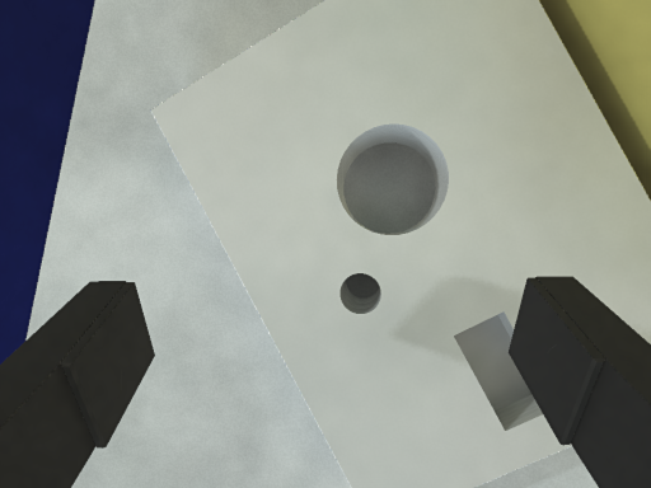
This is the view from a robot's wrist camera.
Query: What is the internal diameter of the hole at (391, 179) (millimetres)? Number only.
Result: 37
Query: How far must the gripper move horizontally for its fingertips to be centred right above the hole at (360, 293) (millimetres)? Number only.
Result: 6
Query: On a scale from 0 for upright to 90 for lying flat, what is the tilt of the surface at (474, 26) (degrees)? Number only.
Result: 90
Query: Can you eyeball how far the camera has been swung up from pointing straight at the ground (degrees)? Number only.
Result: 8
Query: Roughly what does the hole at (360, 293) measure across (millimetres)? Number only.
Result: 14
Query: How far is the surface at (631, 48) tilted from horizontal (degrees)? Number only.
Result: 90
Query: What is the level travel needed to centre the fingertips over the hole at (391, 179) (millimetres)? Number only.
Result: 41
